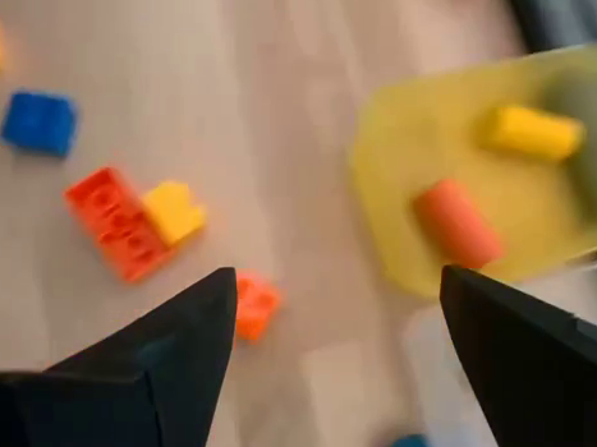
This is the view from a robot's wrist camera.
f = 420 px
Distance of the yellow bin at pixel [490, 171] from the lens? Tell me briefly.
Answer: Estimated at 31.5 cm.
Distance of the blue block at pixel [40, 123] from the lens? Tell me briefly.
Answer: Close to 23.9 cm.
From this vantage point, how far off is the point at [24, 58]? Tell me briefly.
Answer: Roughly 26.3 cm.
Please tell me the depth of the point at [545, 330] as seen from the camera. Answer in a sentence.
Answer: The depth is 7.1 cm.
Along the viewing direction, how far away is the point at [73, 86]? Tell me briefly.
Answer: About 26.6 cm from the camera.
